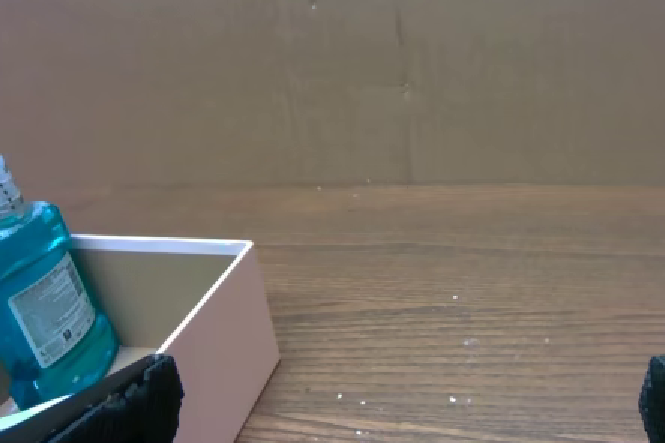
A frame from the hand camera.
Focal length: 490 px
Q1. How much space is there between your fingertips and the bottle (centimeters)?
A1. 30.3 cm

